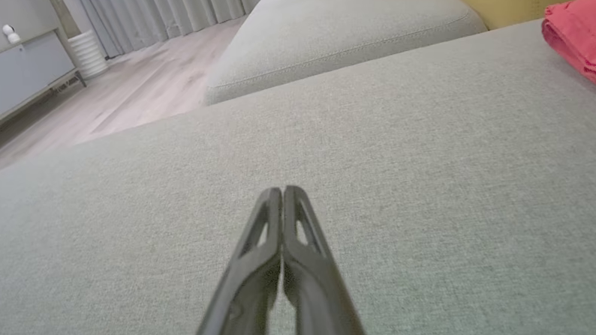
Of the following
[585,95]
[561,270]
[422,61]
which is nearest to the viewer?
[561,270]

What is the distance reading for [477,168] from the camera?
235 millimetres

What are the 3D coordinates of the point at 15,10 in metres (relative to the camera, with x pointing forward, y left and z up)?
(2.821, 2.294, 1.278)

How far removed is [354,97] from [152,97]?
197.6 centimetres

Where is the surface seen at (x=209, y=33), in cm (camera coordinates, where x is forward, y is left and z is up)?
(337.9, 82.0, 124.7)

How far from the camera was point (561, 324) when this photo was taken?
158mm

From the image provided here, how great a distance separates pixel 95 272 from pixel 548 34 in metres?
0.408

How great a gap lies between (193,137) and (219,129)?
0.031 metres

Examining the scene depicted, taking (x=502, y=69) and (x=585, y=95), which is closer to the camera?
(x=585, y=95)

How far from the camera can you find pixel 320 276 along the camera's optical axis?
0.073 meters

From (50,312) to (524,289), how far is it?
0.282m

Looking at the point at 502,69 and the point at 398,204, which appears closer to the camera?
the point at 398,204

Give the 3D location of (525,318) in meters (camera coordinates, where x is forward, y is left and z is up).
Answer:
(0.163, -0.099, -0.066)

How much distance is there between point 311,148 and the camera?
302 millimetres

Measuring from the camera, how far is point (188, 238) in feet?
0.835

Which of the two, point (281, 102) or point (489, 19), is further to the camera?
point (489, 19)

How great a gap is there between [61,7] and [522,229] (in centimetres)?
384.5

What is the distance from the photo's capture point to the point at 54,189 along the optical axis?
390mm

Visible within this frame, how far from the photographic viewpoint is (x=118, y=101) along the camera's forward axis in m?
2.249

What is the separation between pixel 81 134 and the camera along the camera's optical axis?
6.216 ft

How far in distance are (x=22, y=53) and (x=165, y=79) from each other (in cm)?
102.7

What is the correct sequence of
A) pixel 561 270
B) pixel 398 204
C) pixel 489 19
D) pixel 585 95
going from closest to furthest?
pixel 561 270 < pixel 398 204 < pixel 585 95 < pixel 489 19

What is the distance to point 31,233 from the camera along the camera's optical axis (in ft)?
1.064
